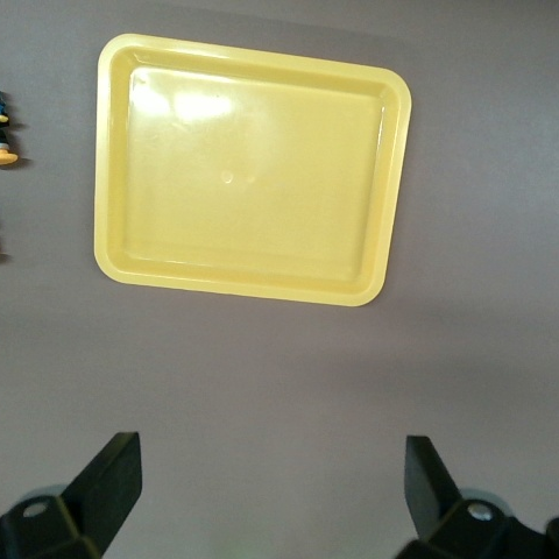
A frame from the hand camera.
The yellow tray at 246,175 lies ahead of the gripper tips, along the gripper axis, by 37.8cm.
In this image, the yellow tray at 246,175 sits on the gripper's left.
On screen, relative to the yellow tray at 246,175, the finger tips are lower.
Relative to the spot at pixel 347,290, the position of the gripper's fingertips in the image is lower.
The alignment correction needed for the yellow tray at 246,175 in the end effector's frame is 5.6cm left and 14.0cm up.
